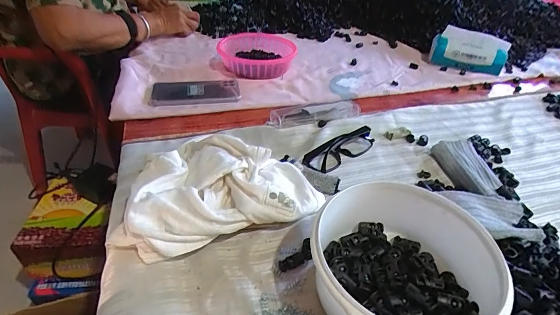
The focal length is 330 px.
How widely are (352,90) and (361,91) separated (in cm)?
2.1

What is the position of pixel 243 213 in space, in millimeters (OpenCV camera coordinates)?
(-39, 60, 353)

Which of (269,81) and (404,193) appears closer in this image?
(404,193)

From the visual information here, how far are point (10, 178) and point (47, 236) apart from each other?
597mm

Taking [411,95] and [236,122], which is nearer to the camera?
[236,122]

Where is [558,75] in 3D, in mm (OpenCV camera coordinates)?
(695, -206, 820)

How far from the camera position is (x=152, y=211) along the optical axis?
1.097 ft

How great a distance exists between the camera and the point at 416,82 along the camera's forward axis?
0.75 metres

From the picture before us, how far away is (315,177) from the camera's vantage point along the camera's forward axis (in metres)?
0.45

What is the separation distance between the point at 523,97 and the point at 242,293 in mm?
736

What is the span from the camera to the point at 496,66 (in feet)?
2.57

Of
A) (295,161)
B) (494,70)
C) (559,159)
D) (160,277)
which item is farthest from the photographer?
(494,70)

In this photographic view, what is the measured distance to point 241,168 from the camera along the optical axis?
389 millimetres

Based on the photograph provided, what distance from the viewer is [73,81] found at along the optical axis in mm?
676

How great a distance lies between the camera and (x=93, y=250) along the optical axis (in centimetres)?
71.7

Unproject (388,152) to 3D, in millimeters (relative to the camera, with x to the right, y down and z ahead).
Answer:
(171, -7, 520)

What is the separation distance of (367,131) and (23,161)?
3.835 feet

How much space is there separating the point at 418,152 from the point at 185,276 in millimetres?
394

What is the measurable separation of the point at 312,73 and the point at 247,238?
1.746 feet

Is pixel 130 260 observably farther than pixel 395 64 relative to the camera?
No

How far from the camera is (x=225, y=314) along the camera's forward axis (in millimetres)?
307

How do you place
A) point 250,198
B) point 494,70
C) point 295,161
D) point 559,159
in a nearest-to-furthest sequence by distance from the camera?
point 250,198 < point 295,161 < point 559,159 < point 494,70

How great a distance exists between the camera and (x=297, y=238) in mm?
375
